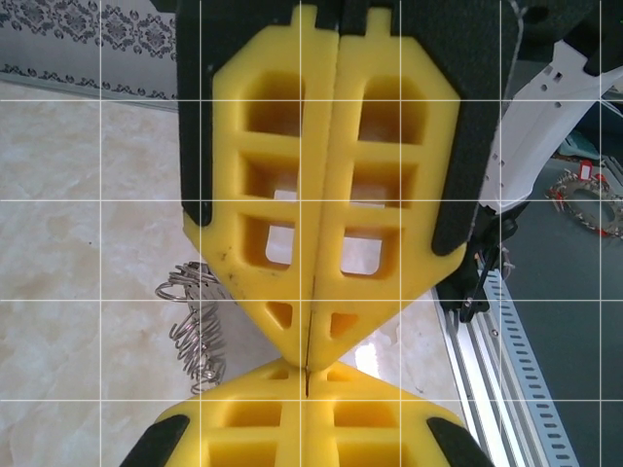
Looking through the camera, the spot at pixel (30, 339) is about 375 mm away.
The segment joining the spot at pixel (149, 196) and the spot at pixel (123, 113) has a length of 181 mm.
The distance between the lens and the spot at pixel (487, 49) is 56 mm.
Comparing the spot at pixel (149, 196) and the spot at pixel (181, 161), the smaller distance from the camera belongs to the spot at pixel (181, 161).
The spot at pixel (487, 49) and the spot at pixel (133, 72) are 741 mm apart.
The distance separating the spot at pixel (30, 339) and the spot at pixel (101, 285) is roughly 82 mm.
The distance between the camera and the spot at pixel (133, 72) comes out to 667 mm.
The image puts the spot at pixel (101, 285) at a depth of 425 mm.
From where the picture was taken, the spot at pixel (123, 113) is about 600 mm away.
